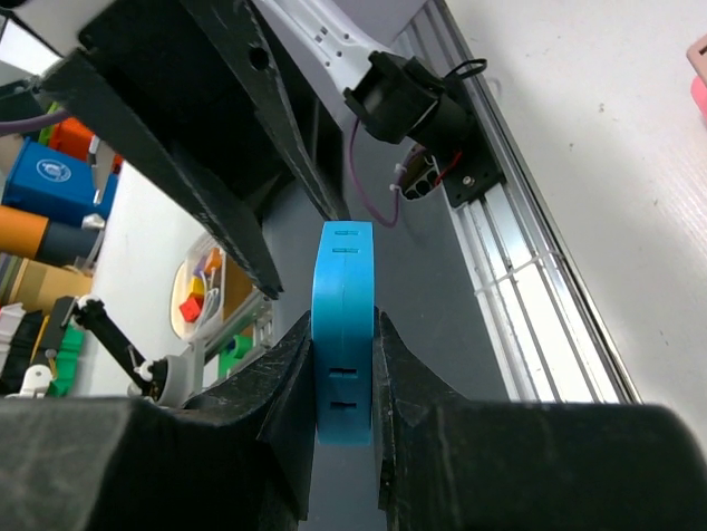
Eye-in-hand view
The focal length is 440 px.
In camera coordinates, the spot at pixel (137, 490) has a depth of 3.1 cm.
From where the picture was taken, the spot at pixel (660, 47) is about 37.2 cm away.
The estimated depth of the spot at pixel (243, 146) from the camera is 21.9 cm.
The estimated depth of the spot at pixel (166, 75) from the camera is 18.7 cm.
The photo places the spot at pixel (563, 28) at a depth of 46.4 cm.
